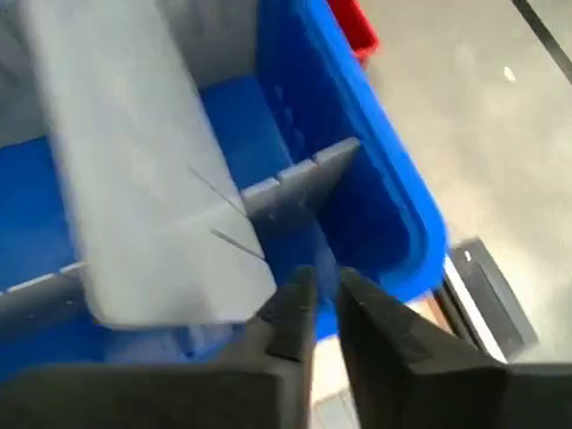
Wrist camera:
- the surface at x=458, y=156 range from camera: 1448 millimeters
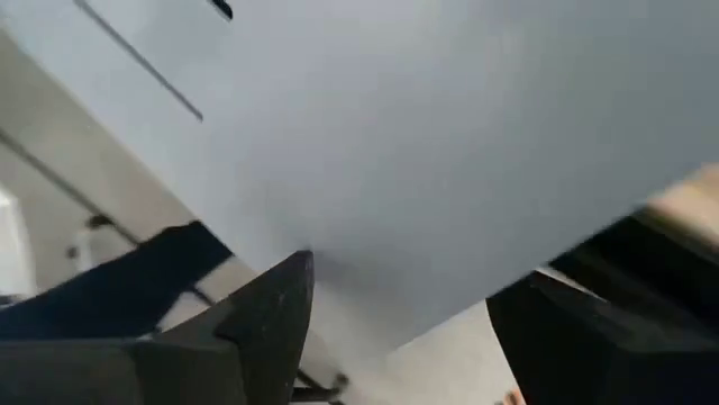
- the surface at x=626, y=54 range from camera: 61 millimeters
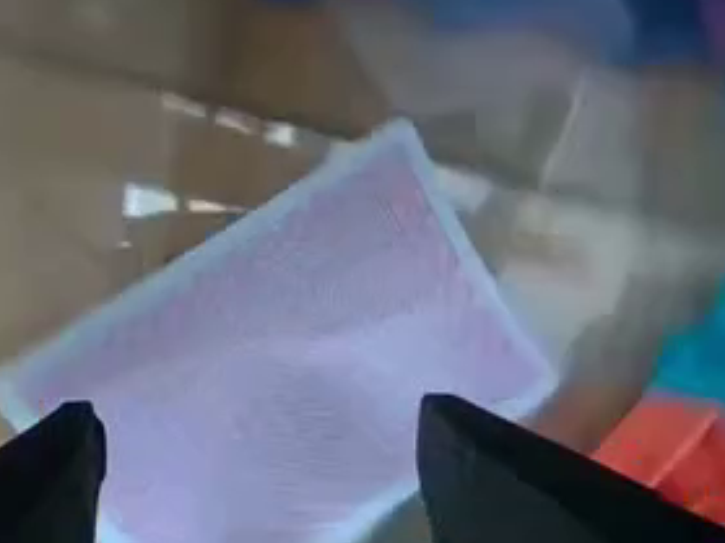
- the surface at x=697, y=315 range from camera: 177 millimeters
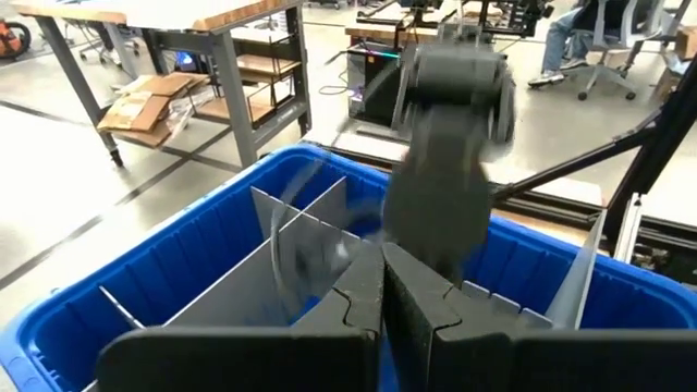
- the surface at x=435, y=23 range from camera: 1957 millimeters
